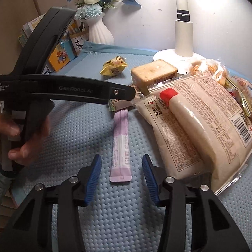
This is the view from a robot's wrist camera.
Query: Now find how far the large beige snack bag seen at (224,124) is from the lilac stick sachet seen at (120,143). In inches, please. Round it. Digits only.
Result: 5
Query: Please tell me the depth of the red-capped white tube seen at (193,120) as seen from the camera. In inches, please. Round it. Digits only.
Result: 4
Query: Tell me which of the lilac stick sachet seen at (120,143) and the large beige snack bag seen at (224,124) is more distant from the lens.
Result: lilac stick sachet
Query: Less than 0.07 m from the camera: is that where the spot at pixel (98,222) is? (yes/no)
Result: No.
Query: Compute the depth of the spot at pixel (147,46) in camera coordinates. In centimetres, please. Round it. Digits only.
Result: 36
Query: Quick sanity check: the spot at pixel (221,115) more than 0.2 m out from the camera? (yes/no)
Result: No.
